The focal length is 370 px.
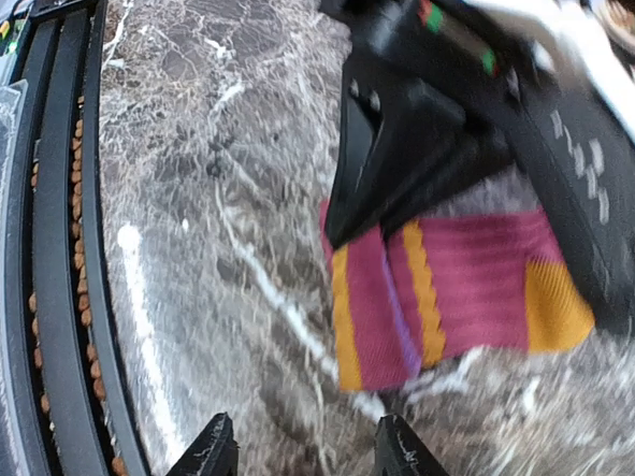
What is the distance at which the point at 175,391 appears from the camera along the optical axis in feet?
0.43

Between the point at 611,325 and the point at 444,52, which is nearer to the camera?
the point at 611,325

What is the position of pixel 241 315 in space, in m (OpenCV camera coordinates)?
(-0.032, 0.032, 0.149)

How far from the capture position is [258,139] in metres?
0.19

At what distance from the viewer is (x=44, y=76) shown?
19.9 cm

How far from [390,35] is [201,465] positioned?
0.357 feet

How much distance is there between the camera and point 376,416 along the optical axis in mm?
137

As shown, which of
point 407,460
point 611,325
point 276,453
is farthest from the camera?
point 276,453

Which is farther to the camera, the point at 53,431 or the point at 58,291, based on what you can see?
the point at 58,291

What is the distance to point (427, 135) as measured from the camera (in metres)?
0.10

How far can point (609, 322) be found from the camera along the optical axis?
43 millimetres

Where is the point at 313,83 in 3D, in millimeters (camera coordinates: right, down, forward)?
(-2, -95, 214)

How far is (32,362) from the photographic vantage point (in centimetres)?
12.5

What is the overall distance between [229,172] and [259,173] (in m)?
0.01

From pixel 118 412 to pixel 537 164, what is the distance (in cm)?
16.2

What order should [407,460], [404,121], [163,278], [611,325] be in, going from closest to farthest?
[611,325] < [407,460] < [404,121] < [163,278]

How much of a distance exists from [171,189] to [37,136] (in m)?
0.11

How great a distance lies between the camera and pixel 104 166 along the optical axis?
0.17m

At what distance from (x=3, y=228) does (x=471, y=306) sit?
239mm

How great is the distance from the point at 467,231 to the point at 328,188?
2.88 inches

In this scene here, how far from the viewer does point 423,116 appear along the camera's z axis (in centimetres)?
9.8

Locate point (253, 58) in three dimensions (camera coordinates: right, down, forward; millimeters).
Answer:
(-42, -117, 219)

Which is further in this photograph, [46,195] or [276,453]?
[46,195]
